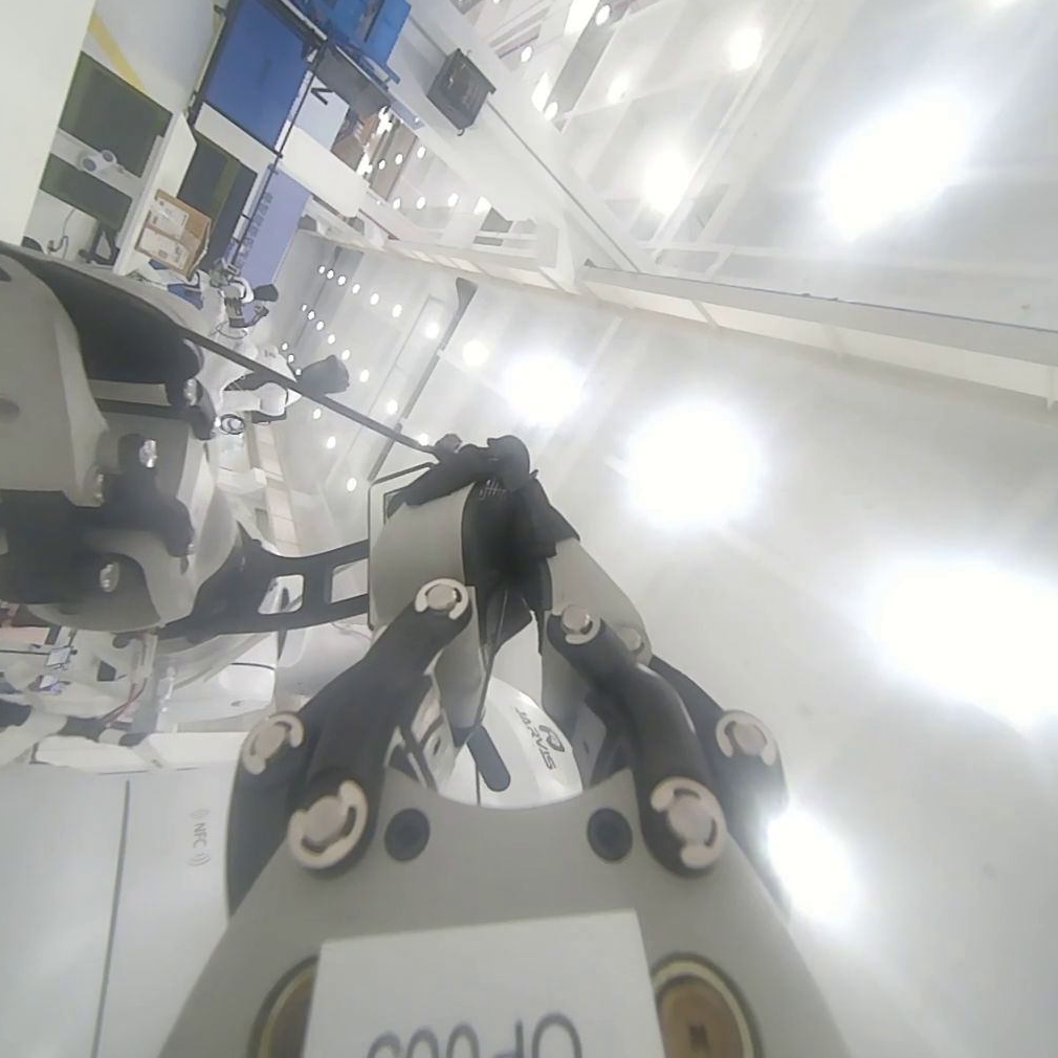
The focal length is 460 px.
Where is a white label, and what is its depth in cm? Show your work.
Location: (567, 987)
Opposite edges: (315, 985), (649, 985)
Apparent span = 649 - 315 = 334 px
Actual span ≈ 3.4 cm
Depth = focal length × actual span / apparent span = 460 × 3.4 / 334 = 4.7 cm
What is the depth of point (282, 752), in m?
0.069
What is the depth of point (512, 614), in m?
0.127
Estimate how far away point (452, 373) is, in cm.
671.0
